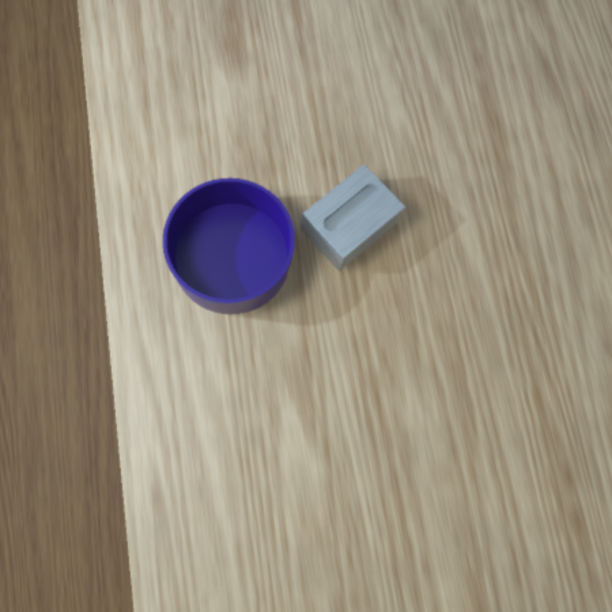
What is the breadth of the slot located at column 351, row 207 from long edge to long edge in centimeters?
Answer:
1.2 cm
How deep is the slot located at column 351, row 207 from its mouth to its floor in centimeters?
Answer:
0.7 cm
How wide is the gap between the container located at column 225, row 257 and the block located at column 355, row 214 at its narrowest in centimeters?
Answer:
1.2 cm
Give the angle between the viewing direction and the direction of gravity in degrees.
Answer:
14°
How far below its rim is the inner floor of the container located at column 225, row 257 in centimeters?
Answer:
4.1 cm
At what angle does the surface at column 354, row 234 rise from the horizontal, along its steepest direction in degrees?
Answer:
0°
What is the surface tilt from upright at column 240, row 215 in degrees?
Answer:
90°
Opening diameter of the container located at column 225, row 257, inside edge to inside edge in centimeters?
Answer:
9.4 cm
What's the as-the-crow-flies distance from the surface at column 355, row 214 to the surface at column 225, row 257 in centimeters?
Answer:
11.0 cm
